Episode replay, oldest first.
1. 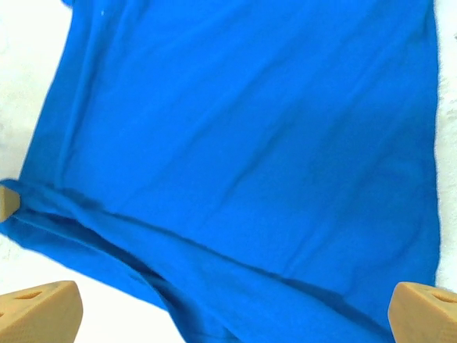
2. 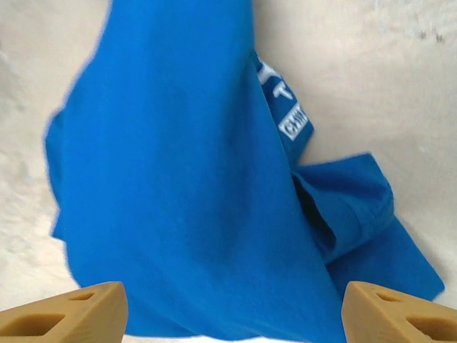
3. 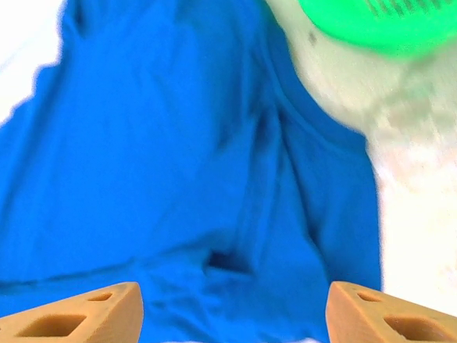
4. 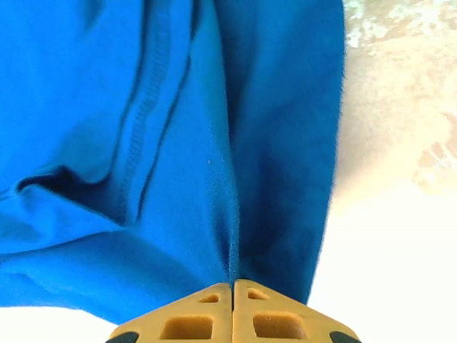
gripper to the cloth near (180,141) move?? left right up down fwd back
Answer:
The fingertips need to go 2.9 centimeters to the left, 2.2 centimeters up and 8.2 centimeters forward.
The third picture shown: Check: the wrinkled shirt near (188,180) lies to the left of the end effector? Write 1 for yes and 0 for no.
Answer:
1
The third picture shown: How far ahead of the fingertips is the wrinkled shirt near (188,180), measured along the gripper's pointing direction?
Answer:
About 19.5 centimeters, forward only.
